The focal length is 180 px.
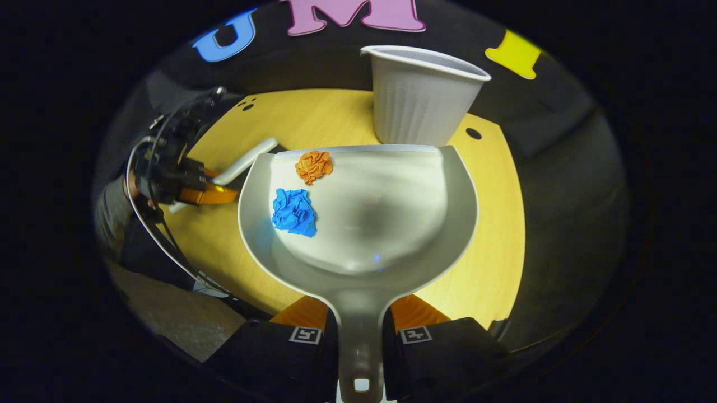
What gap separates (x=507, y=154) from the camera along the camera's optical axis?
0.37 meters

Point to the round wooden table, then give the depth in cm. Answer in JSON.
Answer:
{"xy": [493, 224], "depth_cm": 29.4}

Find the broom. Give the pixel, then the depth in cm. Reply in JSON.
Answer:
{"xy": [246, 162], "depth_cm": 29.8}

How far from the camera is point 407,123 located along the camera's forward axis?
0.874 ft

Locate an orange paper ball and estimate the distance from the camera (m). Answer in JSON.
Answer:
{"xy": [313, 165], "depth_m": 0.174}

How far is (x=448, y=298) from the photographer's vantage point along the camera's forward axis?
0.24 metres

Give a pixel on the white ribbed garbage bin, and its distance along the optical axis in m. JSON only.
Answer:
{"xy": [420, 101], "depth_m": 0.210}

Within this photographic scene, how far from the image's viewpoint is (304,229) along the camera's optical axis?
167 millimetres

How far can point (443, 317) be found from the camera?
7.9 cm

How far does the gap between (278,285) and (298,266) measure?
0.626ft

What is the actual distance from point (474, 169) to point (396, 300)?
39.0 cm

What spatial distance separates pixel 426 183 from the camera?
17.1cm

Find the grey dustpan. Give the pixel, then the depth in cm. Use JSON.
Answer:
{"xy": [369, 235], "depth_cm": 16.6}

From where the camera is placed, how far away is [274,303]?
0.846 ft

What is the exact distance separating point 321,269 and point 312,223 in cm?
5.1

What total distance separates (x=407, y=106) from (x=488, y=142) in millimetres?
346

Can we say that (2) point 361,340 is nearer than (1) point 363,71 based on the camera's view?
Yes

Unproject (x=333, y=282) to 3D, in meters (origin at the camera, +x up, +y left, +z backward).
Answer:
(-0.071, 0.021, -0.133)

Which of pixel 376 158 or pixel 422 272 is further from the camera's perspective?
pixel 376 158

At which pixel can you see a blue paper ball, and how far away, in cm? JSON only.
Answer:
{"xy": [293, 212], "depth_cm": 16.9}

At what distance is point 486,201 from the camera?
316 millimetres

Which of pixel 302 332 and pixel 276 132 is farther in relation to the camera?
pixel 276 132

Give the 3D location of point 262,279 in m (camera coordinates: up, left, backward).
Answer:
(-0.158, 0.185, -0.279)
